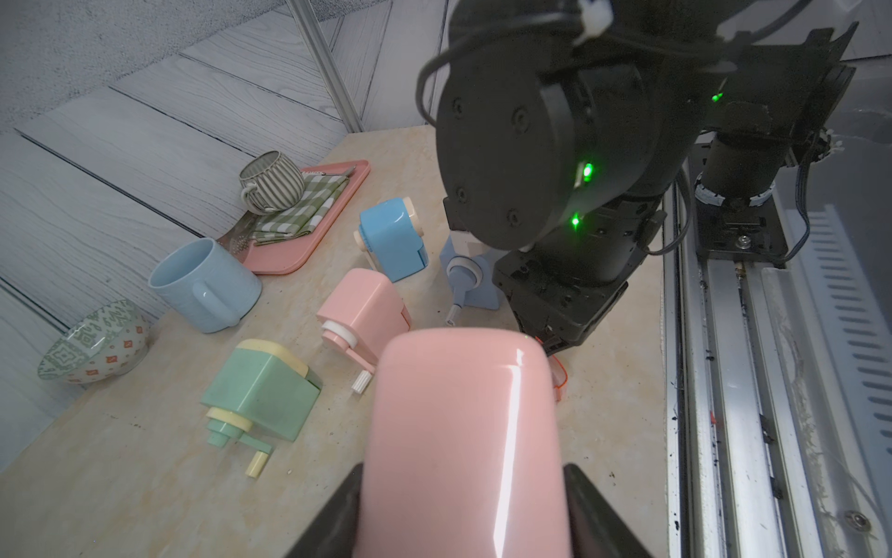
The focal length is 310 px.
The z-distance from the camera to the tray at (x=280, y=258) is 0.49 metres.
Measured across, the pale blue sharpener at (x=388, y=235) comes to 0.07 metres.
From the lens, the pale blue sharpener at (x=388, y=235) is about 0.36 metres away.
Looking through the camera, the pink sharpener at (x=364, y=315) is about 0.28 metres away.
